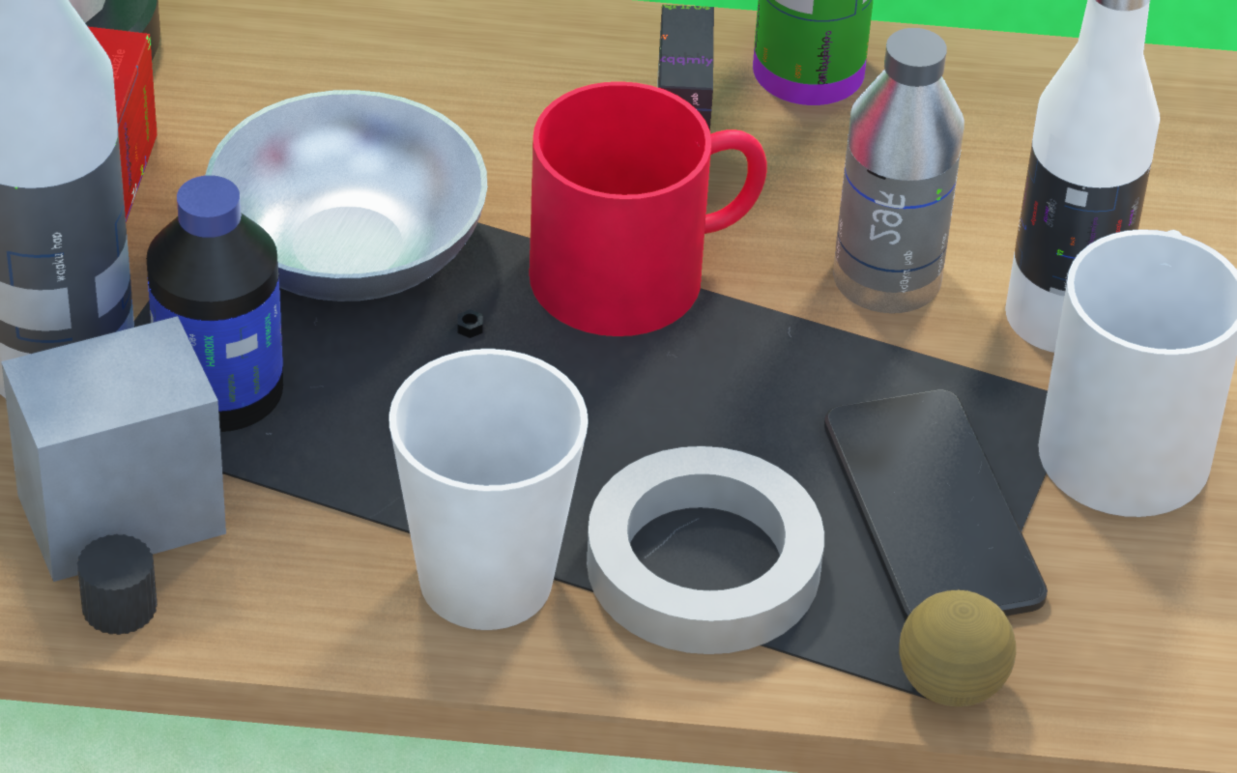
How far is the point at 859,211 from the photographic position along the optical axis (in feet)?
5.787

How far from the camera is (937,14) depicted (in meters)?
2.197

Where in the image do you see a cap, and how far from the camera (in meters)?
(117,584), 1.608 meters

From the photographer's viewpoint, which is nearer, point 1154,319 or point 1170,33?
point 1154,319

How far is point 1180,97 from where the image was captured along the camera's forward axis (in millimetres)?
1935

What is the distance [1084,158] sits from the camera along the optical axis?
1693 millimetres

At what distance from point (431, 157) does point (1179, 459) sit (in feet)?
1.415

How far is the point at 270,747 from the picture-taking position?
2379 millimetres

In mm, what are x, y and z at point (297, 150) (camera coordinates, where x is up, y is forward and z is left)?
(126, 1839, 171)

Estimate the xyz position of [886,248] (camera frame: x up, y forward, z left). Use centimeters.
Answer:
(7.0, 177.1, -13.7)

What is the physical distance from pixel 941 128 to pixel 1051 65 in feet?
0.802

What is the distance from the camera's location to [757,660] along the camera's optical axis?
5.352 feet

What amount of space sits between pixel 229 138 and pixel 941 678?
0.492 m

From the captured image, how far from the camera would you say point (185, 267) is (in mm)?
1657

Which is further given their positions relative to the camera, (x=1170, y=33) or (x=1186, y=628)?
(x=1170, y=33)

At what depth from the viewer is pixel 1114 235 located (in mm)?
1682

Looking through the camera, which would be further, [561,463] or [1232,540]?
[1232,540]

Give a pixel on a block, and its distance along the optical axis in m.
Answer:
[116,443], 1.600 m

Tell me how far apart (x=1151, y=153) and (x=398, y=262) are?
39.3cm
